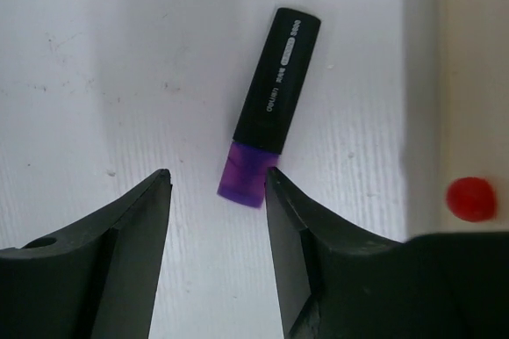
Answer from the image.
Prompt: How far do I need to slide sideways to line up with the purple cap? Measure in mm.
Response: right 12mm

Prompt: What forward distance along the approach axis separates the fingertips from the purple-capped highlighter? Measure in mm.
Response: about 43mm

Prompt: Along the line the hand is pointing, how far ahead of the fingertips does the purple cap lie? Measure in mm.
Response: about 16mm

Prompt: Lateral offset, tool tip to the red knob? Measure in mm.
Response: right 105mm

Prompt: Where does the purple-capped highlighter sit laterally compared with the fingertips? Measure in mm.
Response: right 26mm

